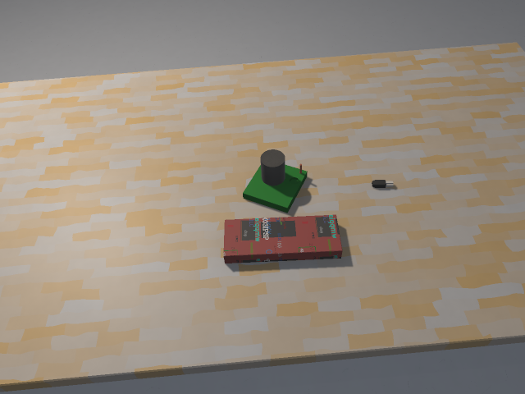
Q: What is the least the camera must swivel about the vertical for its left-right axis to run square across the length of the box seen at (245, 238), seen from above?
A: 89 deg.
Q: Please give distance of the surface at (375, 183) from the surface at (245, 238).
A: 30 cm.
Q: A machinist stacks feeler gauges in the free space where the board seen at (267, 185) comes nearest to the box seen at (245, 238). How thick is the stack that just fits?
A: 3 cm.
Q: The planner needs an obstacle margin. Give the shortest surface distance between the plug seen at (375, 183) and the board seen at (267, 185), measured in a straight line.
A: 13 cm.
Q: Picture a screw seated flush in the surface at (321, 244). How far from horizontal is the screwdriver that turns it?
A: 90 deg.
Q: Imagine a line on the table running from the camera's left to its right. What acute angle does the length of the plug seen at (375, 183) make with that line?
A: 2 deg.
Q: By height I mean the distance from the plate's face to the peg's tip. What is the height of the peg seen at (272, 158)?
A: 6 cm.
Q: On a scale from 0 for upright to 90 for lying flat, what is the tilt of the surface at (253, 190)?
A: 89 deg.
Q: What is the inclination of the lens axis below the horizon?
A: 50 deg.
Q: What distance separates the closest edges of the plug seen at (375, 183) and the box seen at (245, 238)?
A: 12 cm.
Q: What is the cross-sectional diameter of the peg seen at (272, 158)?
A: 5 cm.
